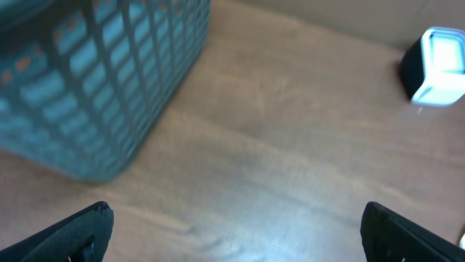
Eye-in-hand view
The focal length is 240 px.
Q: Report the basket at column 99, row 55's offset above or below the gripper's aim line in the gripper frame. A rough figure will do.
A: Up 4cm
Q: Does the basket at column 99, row 55 lie on the left-hand or right-hand side of the gripper?
A: Left
Q: In the approach direction, what's the distance between the fingertips and the basket at column 99, row 55? A rough figure will do.
A: 13cm
